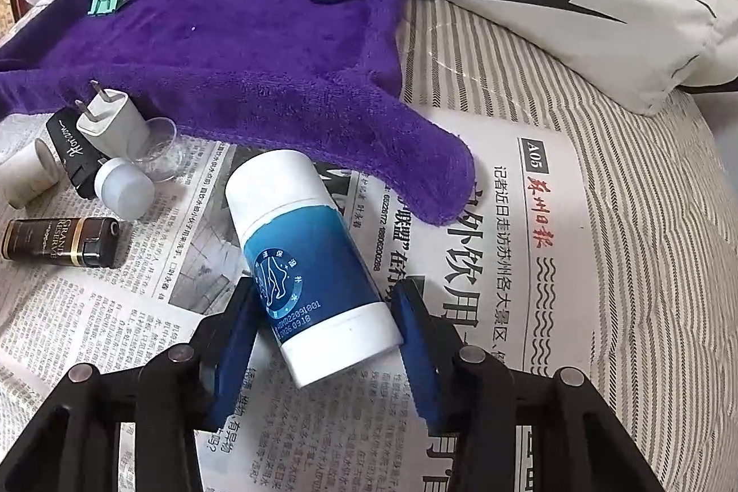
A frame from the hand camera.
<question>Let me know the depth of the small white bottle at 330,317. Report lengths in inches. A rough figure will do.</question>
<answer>The depth is 4 in.</answer>
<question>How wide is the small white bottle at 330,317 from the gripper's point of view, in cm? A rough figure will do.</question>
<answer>Roughly 3 cm.</answer>
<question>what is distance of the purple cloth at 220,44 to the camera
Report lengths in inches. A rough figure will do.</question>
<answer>The camera is 8 in from the purple cloth at 220,44.</answer>
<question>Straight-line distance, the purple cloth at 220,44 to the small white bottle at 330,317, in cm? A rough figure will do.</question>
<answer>Best guess: 19 cm.</answer>
